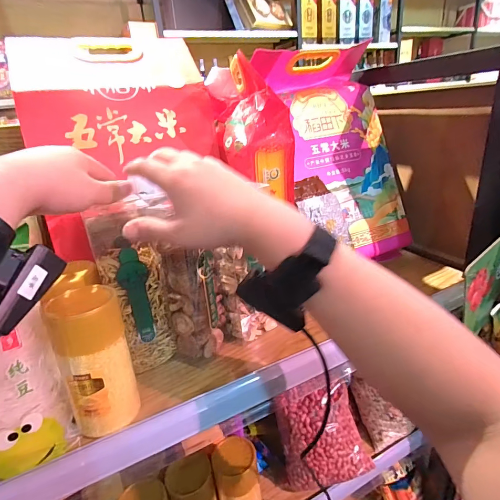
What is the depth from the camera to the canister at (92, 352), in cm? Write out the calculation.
Edge pixels: (74, 288), (118, 431)
Real size across the view ~ 14.8 cm
Size in pixels = sqrt((118 - 74)**2 + (431 - 288)**2) = 150 px
Focal length ~ 340 px
Distance = focal length * real size / size in pixels = 340 * 14.8 / 150 = 33.5 cm
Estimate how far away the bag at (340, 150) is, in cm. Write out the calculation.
Edge pixels: (323, 49), (371, 258)
Real size across the view ~ 37.3 cm
Size in pixels = sqrt((371 - 323)**2 + (258 - 49)**2) = 214 px
Distance = focal length * real size / size in pixels = 340 * 37.3 / 214 = 59.3 cm
